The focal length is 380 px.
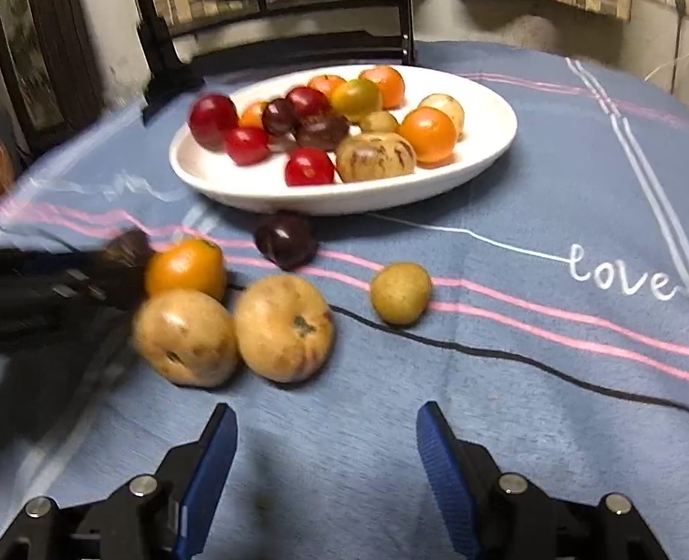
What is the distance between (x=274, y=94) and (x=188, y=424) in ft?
1.037

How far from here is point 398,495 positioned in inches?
4.46

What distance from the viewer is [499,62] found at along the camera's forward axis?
0.405 meters

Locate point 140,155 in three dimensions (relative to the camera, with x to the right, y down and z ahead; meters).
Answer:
(-0.207, -0.133, 0.337)

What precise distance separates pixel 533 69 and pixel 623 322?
1.264 ft

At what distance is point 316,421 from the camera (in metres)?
0.138

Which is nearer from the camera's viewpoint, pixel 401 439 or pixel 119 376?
pixel 401 439

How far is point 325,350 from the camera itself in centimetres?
14.6

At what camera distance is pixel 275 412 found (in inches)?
5.59

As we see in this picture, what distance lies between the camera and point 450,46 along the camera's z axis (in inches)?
18.96

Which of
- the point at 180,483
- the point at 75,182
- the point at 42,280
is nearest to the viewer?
the point at 180,483

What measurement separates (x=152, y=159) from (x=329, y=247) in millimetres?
231

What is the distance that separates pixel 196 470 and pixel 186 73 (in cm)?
54.8

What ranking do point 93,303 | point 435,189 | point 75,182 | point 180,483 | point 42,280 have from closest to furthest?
1. point 180,483
2. point 42,280
3. point 93,303
4. point 435,189
5. point 75,182

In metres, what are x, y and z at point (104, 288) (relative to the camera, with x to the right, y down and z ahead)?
(-0.114, 0.002, 0.155)

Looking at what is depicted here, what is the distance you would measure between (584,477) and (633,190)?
0.213 meters

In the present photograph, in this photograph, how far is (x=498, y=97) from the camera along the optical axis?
0.857 feet

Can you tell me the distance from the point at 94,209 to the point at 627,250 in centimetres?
39.8

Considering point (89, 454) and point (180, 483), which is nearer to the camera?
point (180, 483)

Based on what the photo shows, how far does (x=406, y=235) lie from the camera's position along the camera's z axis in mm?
205

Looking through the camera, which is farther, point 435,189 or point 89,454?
point 435,189

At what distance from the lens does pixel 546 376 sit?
134 millimetres

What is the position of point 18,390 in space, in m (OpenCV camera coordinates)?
(-0.191, 0.060, 0.154)
